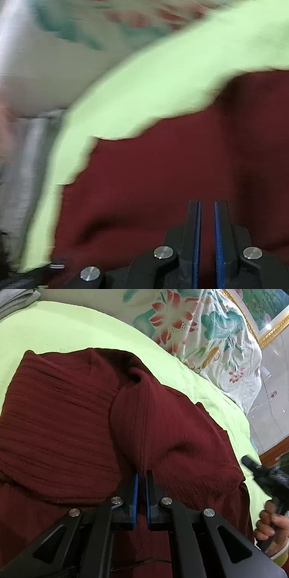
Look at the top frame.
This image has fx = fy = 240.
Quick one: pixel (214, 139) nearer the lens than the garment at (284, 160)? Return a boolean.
False
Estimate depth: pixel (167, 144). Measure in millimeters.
Approximately 257mm
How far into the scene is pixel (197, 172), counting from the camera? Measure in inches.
Approximately 8.1in
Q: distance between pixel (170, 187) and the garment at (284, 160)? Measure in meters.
Approximately 0.106m
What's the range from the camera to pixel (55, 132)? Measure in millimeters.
Approximately 651mm
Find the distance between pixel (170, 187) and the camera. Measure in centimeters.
Approximately 21.6cm
